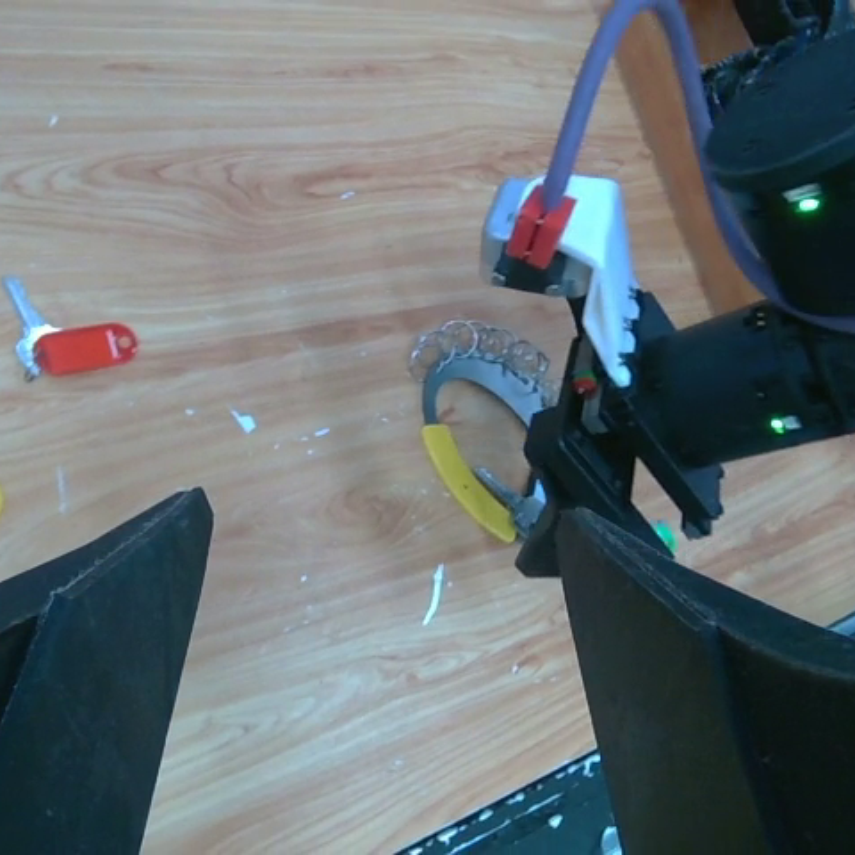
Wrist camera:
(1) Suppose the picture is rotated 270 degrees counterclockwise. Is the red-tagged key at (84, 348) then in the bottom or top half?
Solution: top
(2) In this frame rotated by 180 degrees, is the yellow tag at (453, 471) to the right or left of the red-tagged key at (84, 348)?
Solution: left
